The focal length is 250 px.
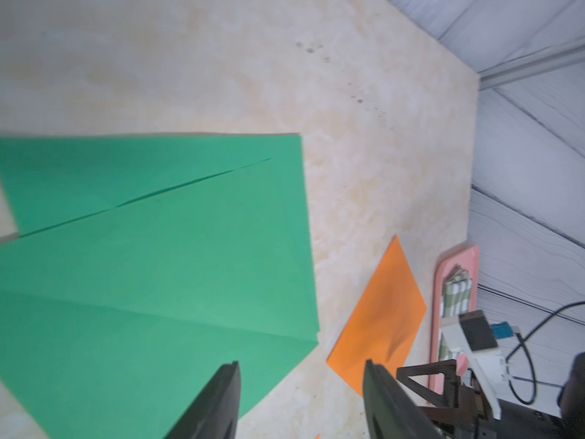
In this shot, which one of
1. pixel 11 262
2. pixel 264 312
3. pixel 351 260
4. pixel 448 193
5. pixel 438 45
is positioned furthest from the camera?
pixel 448 193

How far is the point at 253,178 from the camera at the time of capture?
0.644 feet

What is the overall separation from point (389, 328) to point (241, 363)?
24.9 cm

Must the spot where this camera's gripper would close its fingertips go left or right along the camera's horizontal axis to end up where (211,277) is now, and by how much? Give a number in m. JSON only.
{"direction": "left", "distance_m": 0.060}

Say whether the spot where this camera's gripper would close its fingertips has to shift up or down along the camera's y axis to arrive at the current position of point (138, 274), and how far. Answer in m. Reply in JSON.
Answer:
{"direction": "up", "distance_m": 0.022}

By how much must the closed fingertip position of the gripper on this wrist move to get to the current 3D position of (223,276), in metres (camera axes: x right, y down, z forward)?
(-0.053, -0.013, 0.093)

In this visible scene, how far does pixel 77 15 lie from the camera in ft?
0.41

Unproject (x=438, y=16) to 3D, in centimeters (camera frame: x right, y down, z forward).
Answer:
(20.6, -26.7, 35.5)

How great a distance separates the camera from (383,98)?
298 millimetres

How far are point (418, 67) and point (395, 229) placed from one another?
0.21 meters

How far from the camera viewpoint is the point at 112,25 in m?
0.14

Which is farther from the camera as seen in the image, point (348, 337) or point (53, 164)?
point (348, 337)

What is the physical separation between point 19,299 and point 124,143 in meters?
0.09

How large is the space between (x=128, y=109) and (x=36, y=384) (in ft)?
0.48

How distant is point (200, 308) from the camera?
0.18m

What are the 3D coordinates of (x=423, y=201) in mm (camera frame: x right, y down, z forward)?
(208, -26, 390)

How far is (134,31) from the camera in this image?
14.1cm

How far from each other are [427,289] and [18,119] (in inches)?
20.26

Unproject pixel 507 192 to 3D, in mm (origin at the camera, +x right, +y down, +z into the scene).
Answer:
(461, -54, 526)

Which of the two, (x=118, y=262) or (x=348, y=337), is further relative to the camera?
(x=348, y=337)

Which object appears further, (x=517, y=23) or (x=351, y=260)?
(x=517, y=23)

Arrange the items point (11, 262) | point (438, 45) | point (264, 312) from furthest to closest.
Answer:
1. point (438, 45)
2. point (264, 312)
3. point (11, 262)

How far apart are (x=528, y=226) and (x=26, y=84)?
733 mm

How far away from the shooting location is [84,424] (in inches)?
5.44

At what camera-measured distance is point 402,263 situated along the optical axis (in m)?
0.36

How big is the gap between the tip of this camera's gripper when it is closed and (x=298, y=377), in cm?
18.4

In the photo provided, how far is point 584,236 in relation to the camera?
455 millimetres
